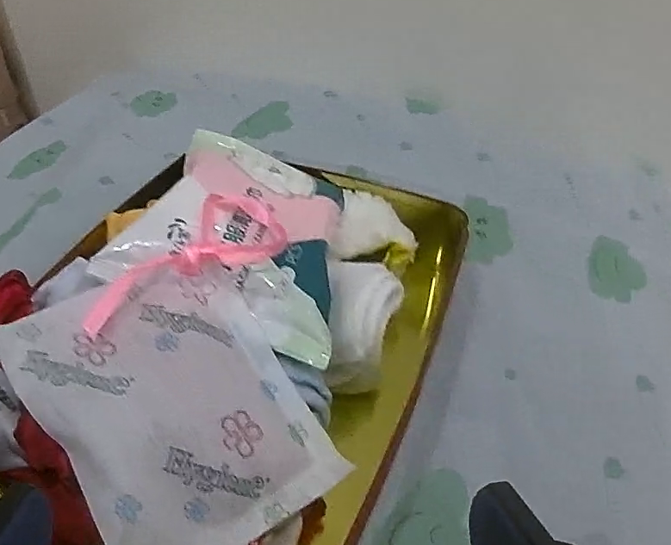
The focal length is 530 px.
**Question:** How far does the point at (569, 470) sit from the white Hygiene tissue pack at pixel (178, 434)? Reply in plain English.
**Answer:** Around 6.5 inches, point to point.

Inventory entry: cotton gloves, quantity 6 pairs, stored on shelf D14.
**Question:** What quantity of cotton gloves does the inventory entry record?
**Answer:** The entry records 6 pairs of cotton gloves.

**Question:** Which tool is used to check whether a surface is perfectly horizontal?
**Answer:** A spirit level.

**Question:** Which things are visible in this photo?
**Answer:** A shiny tray, a white printed packet, a glossy plastic packet, a pink ribbon, several fabric-like items and a patterned covering are visible.

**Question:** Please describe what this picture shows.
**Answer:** The picture shows a gold-coloured tray holding a white printed packet, a pink ribbon bow and assorted fabric-like items, resting on a pale surface with a green pattern.

**Question:** Which is nearer to us in this shot, the point at (556, 479) or the white Hygiene tissue pack at pixel (178, 434)? Reply in plain English.
**Answer:** Closer: the white Hygiene tissue pack at pixel (178, 434)

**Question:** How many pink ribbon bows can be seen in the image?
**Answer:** There is one pink ribbon bow.

